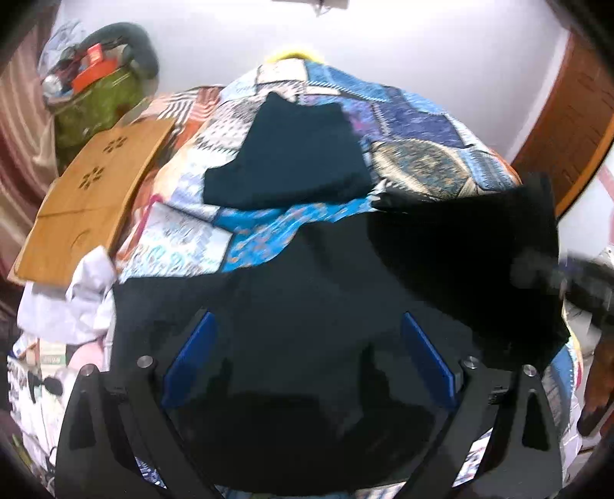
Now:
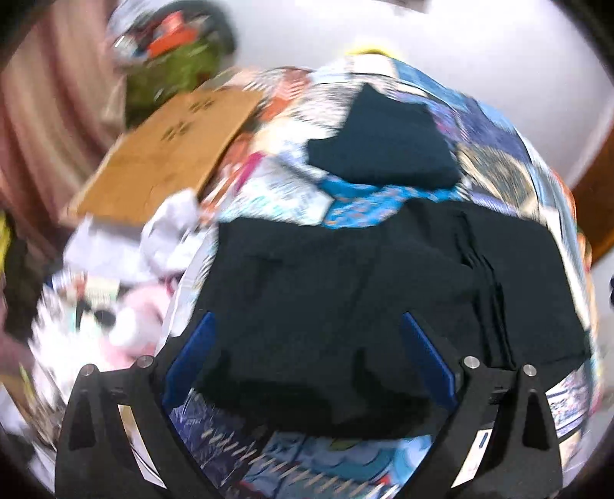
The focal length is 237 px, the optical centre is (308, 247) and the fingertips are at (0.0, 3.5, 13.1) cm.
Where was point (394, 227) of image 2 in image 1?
[287, 260]
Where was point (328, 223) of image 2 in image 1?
[230, 261]
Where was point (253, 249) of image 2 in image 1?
[145, 311]
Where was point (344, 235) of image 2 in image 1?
[239, 277]
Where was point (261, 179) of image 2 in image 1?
[156, 227]
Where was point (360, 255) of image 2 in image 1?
[256, 298]
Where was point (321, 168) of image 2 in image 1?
[213, 203]
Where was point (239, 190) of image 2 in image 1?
[138, 242]
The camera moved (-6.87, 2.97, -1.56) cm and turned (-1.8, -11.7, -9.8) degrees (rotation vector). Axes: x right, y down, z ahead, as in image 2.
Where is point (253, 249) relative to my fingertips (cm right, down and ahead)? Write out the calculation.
Match in image 1: (145, 311)
Lens distortion: too large to triangulate
Estimated depth: about 21.8 cm
Right of the camera = (x - centre x) * depth / focal length = (253 - 308) * 21.8 / 237 = -5.1 cm
Down from the camera = (y - centre y) * depth / focal length = (249 - 247) * 21.8 / 237 = 0.2 cm
From the fingertips = (right, down, depth) - fingertips = (-5.1, 0.2, 21.8) - (0.0, 3.5, 13.1) = (-5.1, -3.3, 8.7) cm
Between the fingers? no
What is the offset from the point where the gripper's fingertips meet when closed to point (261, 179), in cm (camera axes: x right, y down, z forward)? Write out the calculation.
Match in image 1: (156, 227)
Lens distortion: too large to triangulate
Estimated depth: about 31.1 cm
Right of the camera: about -6.4 cm
Down from the camera: about -9.4 cm
From the fingertips = (right, down, depth) - fingertips = (-6.4, -9.4, 31.1) - (0.0, 3.5, 13.1) = (-6.4, -12.9, 18.0) cm
Between the fingers? no
